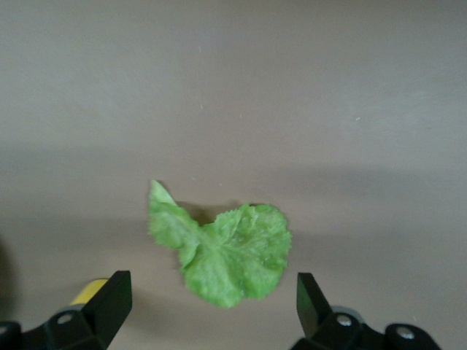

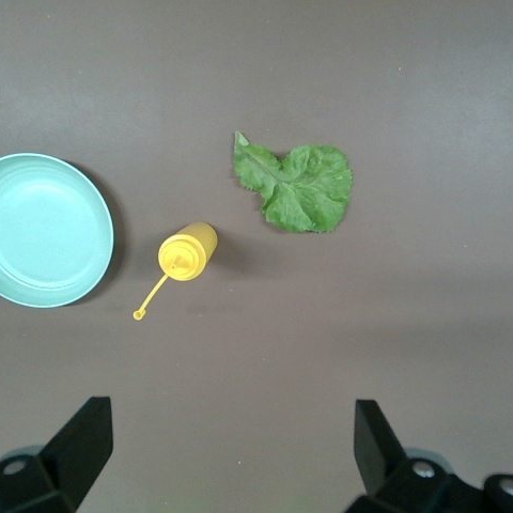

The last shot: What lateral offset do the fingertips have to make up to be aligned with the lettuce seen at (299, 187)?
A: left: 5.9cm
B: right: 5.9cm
B: right: 5.9cm
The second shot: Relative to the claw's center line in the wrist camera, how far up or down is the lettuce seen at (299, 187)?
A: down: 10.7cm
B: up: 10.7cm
B: up: 10.7cm
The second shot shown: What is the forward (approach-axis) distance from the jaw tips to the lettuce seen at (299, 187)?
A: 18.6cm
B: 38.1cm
B: 38.1cm
